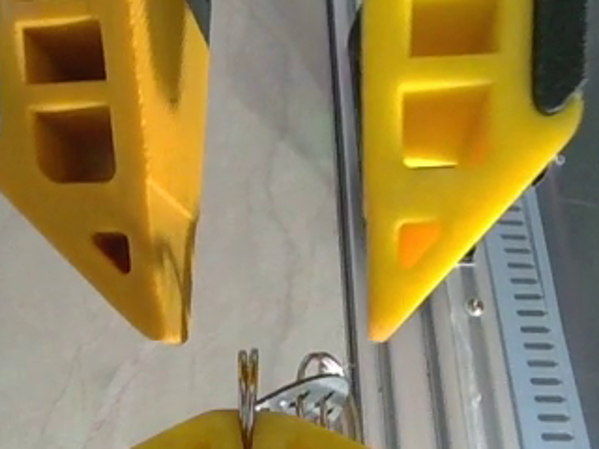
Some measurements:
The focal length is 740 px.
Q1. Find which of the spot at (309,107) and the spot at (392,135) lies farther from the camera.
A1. The spot at (309,107).

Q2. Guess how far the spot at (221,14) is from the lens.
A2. Around 58.2 cm.

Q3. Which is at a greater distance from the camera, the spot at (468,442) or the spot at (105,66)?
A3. The spot at (468,442).

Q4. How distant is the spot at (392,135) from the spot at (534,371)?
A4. Around 40.9 cm.

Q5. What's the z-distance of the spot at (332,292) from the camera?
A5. Around 47.6 cm.

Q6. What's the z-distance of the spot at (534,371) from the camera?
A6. Around 46.4 cm.

